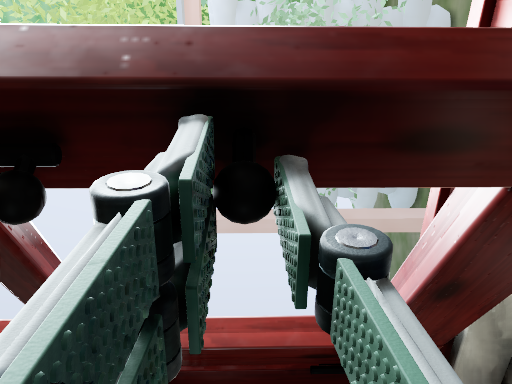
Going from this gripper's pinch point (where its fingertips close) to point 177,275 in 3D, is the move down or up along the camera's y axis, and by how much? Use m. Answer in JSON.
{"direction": "down", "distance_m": 0.020}

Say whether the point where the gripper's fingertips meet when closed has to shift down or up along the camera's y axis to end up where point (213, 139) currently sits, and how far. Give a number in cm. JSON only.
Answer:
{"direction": "up", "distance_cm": 2.7}

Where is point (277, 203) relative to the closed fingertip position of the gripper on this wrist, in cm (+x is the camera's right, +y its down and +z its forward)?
(1.3, -0.2, 0.5)

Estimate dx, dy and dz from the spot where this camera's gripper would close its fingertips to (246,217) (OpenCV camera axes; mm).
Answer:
(0, 4, 2)

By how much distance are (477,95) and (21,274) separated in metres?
0.312

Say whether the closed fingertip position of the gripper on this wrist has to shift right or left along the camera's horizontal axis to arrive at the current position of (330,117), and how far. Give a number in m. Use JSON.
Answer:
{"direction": "right", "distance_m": 0.035}

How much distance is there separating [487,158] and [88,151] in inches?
7.36

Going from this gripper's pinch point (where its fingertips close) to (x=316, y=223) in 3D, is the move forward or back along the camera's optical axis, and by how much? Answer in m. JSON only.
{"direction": "back", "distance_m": 0.035}

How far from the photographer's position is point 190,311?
139mm

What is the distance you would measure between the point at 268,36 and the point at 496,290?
11.60 inches

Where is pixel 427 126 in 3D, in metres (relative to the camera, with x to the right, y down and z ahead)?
(0.074, -0.028, 0.200)

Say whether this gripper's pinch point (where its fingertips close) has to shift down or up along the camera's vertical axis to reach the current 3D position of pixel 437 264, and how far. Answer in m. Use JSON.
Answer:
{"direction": "down", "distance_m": 0.046}

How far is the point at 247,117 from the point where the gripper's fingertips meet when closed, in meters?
0.041

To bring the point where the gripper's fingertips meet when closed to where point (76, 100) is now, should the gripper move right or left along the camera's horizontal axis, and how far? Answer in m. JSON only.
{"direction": "left", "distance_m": 0.067}

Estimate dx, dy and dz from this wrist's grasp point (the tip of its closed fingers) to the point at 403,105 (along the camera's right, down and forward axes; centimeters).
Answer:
(6.4, -4.2, 1.3)

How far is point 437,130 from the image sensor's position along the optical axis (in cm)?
20.3

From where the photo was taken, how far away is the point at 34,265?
0.328 metres

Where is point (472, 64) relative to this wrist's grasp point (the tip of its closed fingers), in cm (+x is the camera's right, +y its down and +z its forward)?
(9.2, -5.8, 1.1)

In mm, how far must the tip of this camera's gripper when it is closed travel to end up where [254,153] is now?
30

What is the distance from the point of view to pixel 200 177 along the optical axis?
0.137 m
